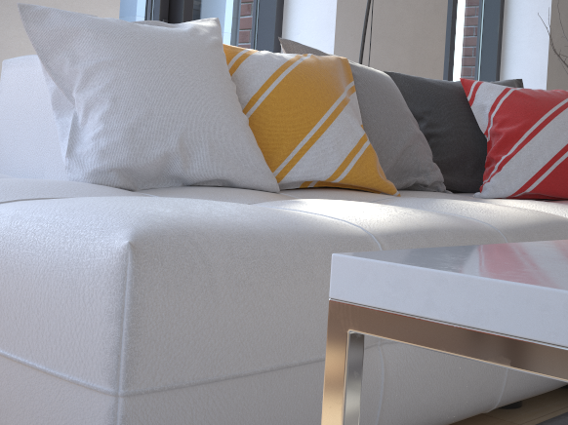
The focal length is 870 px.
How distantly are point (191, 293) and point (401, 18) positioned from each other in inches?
148

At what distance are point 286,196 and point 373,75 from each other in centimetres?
76

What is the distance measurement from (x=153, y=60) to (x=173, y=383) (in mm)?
1006

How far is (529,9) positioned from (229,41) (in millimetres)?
2623

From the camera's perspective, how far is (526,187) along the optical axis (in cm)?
265

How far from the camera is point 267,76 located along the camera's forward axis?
217 cm

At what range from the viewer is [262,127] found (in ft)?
6.90

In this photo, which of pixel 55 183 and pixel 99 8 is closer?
pixel 55 183

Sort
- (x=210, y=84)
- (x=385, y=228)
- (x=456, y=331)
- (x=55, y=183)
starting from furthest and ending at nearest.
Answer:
(x=210, y=84)
(x=55, y=183)
(x=385, y=228)
(x=456, y=331)

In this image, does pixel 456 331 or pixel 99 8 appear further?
pixel 99 8

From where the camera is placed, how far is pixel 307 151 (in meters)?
2.13

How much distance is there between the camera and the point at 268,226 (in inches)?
48.1

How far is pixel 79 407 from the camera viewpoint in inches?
40.0

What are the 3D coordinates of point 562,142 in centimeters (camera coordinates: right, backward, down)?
(84, -267, -21)

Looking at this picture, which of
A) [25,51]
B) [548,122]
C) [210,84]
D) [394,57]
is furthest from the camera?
[394,57]

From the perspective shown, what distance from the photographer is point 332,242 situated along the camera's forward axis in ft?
4.21

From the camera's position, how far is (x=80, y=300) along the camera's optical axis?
3.35ft

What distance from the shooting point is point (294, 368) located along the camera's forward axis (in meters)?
1.19

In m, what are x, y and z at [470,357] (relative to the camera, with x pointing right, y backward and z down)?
(0.12, -0.56, 0.09)

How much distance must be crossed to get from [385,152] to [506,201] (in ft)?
1.21

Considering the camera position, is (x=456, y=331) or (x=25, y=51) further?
(x=25, y=51)

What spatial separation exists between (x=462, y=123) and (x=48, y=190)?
5.74 feet

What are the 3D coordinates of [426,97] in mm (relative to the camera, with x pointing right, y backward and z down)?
(480, -2932, -387)
